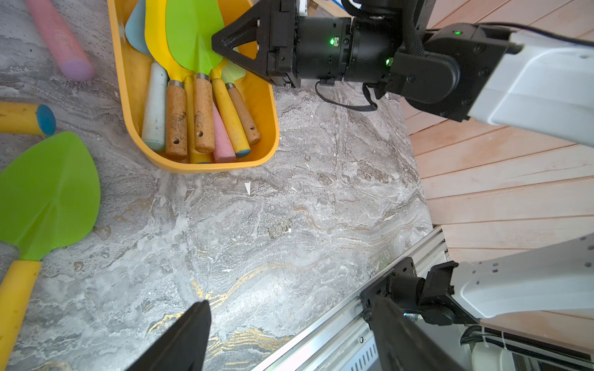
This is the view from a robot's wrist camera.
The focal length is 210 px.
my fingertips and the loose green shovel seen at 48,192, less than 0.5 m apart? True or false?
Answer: true
